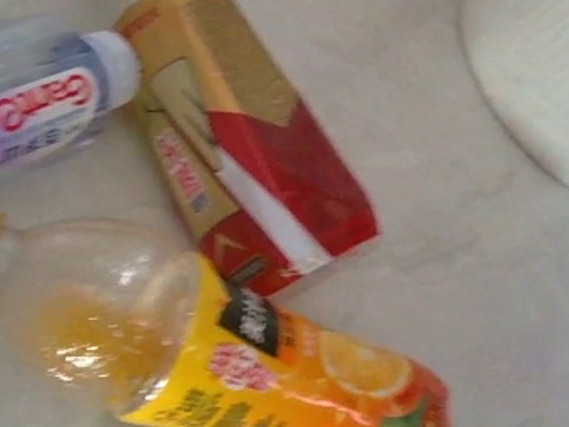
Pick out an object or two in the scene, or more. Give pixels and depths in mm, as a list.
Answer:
- loose bottles (287, 399): 224 mm

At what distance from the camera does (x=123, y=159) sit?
295 millimetres

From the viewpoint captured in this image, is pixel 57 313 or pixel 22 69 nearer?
pixel 57 313

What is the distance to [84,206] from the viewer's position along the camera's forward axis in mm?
273

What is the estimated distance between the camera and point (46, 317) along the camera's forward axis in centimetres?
19.7

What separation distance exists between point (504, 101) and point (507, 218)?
9.2cm

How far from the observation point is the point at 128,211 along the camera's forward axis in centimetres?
28.5

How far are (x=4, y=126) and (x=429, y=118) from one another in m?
0.323

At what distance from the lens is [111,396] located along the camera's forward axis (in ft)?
0.696

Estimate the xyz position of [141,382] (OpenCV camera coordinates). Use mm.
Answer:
(-45, 53, 204)

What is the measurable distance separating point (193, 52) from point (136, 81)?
2.7 cm

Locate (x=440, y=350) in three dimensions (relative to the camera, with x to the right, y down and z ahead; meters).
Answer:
(0.086, 0.076, 0.366)

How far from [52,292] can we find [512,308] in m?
0.316

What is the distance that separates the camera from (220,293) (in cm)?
22.0

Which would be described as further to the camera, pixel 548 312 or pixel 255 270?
pixel 548 312

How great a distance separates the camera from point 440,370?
359 millimetres

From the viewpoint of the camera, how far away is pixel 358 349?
0.251 m

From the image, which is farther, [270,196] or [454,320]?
[454,320]
